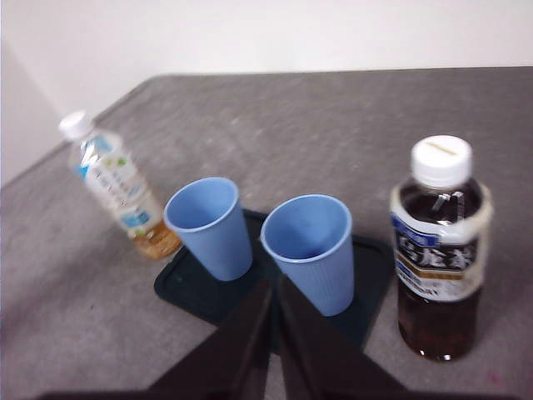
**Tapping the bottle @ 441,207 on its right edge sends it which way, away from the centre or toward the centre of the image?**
Toward the centre.

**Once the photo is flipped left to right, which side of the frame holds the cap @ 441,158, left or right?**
Left.

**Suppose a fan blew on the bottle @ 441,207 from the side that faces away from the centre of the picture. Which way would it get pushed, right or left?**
Left.

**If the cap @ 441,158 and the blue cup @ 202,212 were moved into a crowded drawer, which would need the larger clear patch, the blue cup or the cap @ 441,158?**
The blue cup.

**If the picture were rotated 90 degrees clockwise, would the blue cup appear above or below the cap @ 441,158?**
Above.

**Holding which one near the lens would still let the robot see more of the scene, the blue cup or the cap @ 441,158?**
The cap.

